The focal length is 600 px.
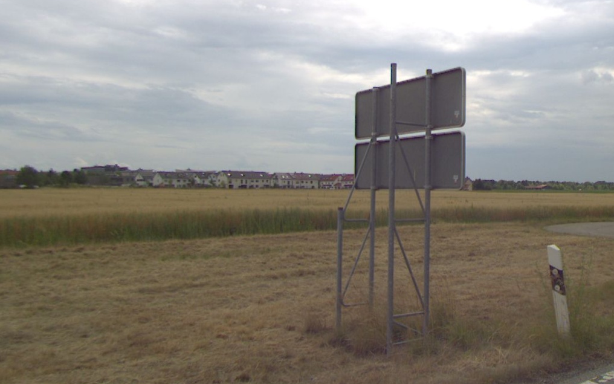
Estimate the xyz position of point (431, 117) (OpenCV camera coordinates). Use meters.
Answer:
(1.38, -0.80, 6.51)

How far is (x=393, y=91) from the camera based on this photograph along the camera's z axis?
21.8 feet

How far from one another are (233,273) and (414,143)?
6311mm

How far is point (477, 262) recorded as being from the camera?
1324 cm

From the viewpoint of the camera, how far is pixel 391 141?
266 inches

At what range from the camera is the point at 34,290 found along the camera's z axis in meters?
10.3

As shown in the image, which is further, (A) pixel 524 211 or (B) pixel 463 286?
(A) pixel 524 211

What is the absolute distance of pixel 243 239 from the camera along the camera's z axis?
1925 centimetres

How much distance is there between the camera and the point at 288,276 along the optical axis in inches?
466

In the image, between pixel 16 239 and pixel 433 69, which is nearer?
pixel 433 69

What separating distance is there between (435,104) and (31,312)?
601 cm

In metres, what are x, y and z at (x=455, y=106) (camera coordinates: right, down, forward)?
(1.58, -0.88, 6.21)

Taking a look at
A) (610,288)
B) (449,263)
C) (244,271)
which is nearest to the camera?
(610,288)

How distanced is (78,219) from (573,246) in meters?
15.2

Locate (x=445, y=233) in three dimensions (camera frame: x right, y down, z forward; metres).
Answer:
(4.79, 1.38, 20.35)

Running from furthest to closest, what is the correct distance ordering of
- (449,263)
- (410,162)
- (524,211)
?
(524,211), (449,263), (410,162)

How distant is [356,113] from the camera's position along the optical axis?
7.85 m

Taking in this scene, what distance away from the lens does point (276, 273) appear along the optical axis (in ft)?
39.2

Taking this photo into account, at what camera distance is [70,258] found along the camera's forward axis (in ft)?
49.1

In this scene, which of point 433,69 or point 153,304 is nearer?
point 433,69

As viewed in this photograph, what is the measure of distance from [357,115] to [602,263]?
8.30 meters

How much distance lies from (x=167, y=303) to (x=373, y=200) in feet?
12.0

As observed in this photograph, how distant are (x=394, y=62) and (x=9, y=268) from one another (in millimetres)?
9901
